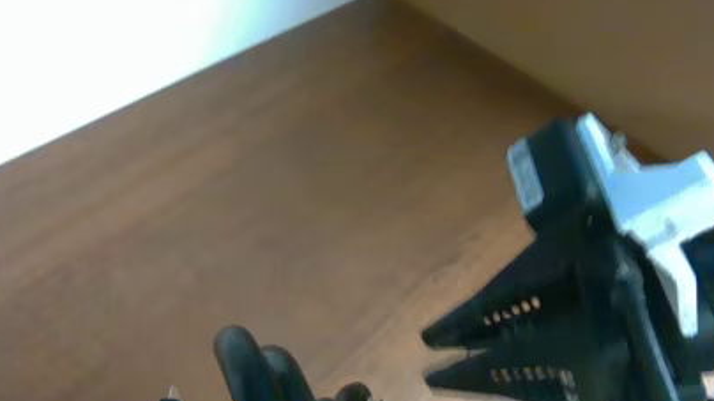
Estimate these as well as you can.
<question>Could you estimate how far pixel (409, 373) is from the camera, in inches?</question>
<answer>21.4</answer>
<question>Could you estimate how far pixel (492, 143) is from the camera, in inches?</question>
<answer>32.1</answer>
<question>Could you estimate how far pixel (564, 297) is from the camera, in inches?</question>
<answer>9.4</answer>
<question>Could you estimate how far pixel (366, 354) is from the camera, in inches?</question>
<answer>21.6</answer>
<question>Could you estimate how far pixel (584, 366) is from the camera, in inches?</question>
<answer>8.4</answer>
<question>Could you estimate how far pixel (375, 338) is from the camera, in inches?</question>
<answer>22.2</answer>
